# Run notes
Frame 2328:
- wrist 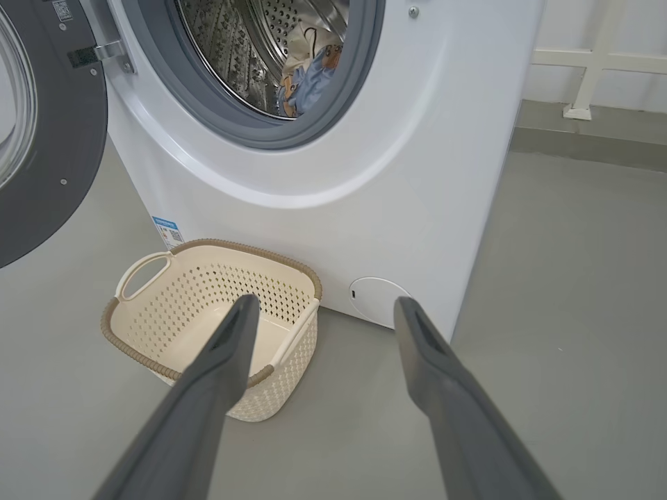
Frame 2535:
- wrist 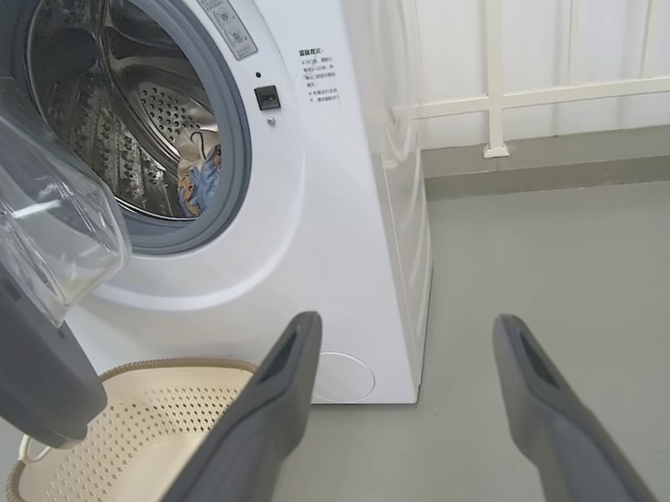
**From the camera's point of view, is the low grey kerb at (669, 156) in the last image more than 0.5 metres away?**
Yes

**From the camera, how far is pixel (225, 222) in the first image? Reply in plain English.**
It's about 0.547 metres away.

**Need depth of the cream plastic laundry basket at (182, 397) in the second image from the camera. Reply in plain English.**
The camera is 0.665 metres from the cream plastic laundry basket at (182, 397) in the second image.

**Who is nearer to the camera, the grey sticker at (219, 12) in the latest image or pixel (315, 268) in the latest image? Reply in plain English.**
The grey sticker at (219, 12) in the latest image, it seems.

